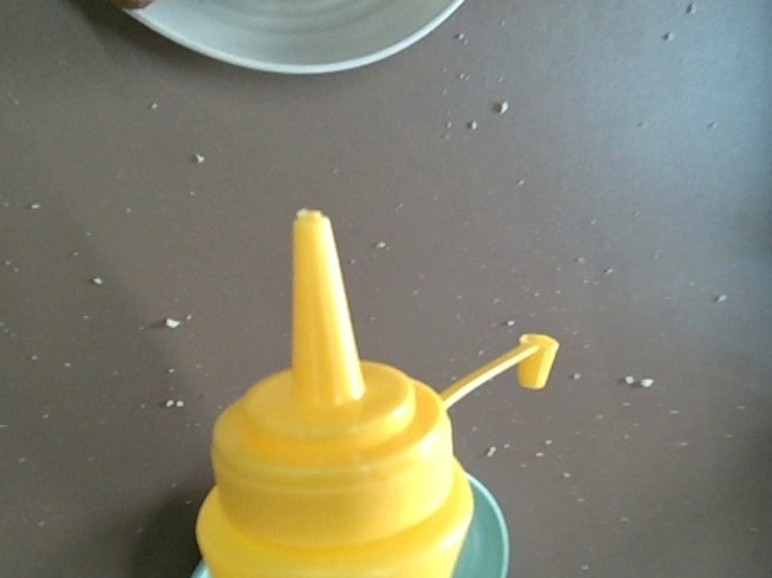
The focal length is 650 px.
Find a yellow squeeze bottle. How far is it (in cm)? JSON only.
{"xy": [333, 520], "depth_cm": 9.3}
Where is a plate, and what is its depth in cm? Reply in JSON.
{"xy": [333, 17], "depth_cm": 25.3}
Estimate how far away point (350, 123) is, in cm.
28.5
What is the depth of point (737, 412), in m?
0.50
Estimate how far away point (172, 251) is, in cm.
27.3
